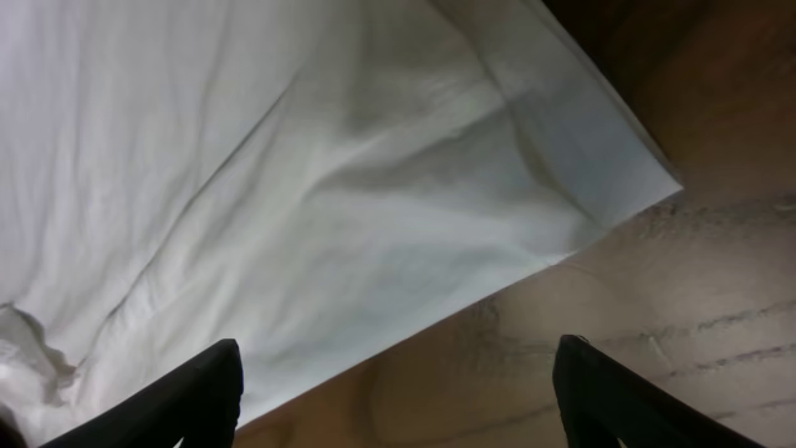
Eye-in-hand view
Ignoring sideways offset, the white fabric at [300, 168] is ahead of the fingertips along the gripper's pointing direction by 84 millimetres.
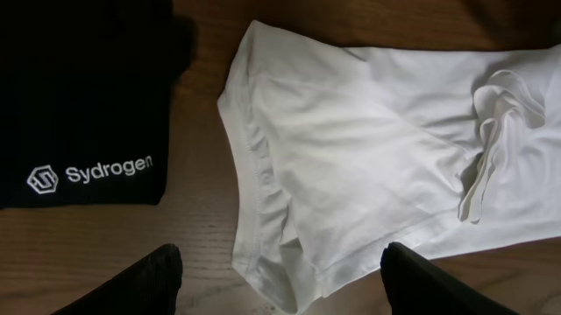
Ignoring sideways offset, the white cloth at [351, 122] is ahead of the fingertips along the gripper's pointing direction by 197 millimetres.
